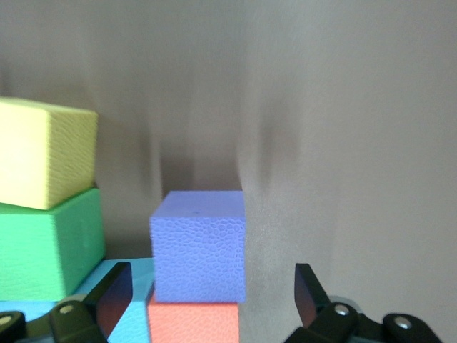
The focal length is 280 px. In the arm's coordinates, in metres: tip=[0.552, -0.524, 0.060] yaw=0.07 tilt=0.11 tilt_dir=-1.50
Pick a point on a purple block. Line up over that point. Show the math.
Purple block: pixel (198, 246)
Where the gripper would land: (213, 277)
Error right in the image ≈ -0.008 m
Error up in the image ≈ 0.021 m
Image right, in the arm's axes = (cos(yaw), sin(yaw)) = (cos(0.07), sin(0.07)) = (0.998, 0.070)
Image up, in the arm's axes = (-sin(yaw), cos(yaw)) = (-0.070, 0.998)
Move = error right × image right + error up × image up = -0.008 × (0.998, 0.070) + 0.021 × (-0.070, 0.998) = (-0.009, 0.020) m
Goal = tip + move = (0.552, -0.524) + (-0.009, 0.020) = (0.543, -0.504) m
Distance to move = √((-0.009)² + 0.020²) = 0.022 m
Already lined up (within 0.02 m)? 0.022 ≥ 0.02, so no
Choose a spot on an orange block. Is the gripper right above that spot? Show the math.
Orange block: pixel (193, 323)
Where the gripper would land: (213, 277)
Error right in the image ≈ -0.014 m
Error up in the image ≈ -0.032 m
Image right, in the arm's axes = (cos(yaw), sin(yaw)) = (cos(0.07), sin(0.07)) = (0.998, 0.070)
Image up, in the arm's axes = (-sin(yaw), cos(yaw)) = (-0.070, 0.998)
Move = error right × image right + error up × image up = -0.014 × (0.998, 0.070) + (-0.032) × (-0.070, 0.998) = (-0.012, -0.033) m
Goal = tip + move = (0.552, -0.524) + (-0.012, -0.033) = (0.540, -0.557) m
Distance to move = √((-0.012)² + (-0.033)²) = 0.035 m
Lined up (within 0.02 m)? 0.035 ≥ 0.02, so no
